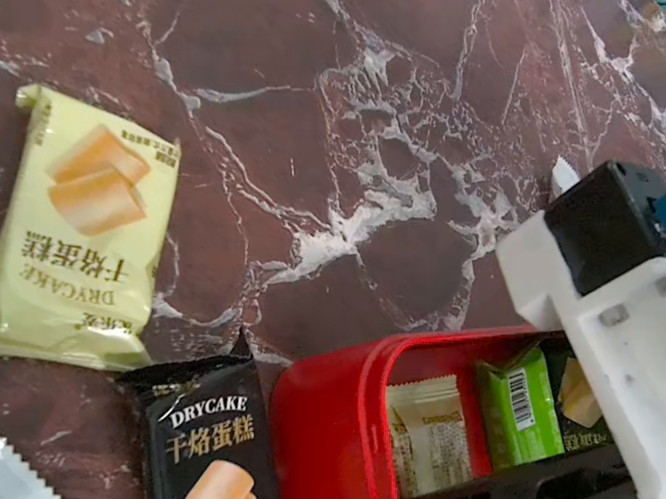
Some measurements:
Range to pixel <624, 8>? about 0.520 m
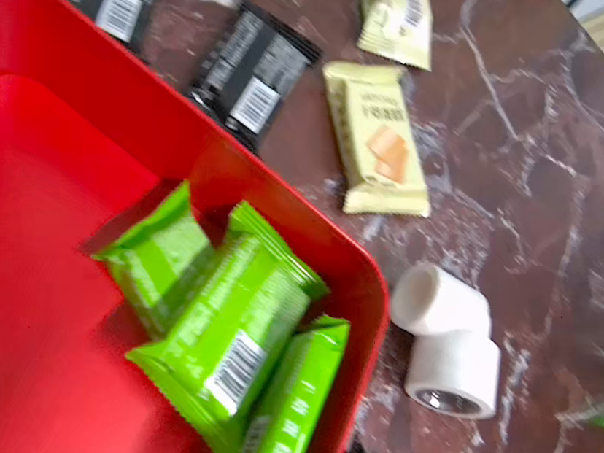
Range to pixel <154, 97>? about 0.180 m
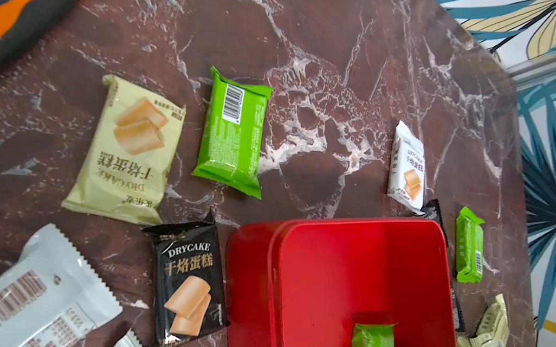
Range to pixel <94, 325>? about 0.149 m
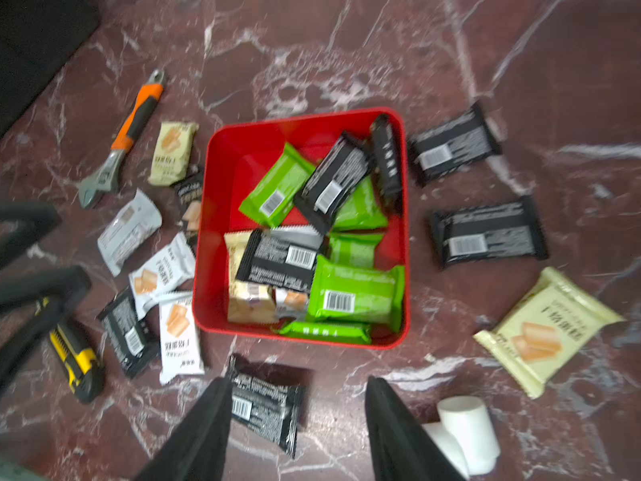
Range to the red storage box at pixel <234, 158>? about 0.306 m
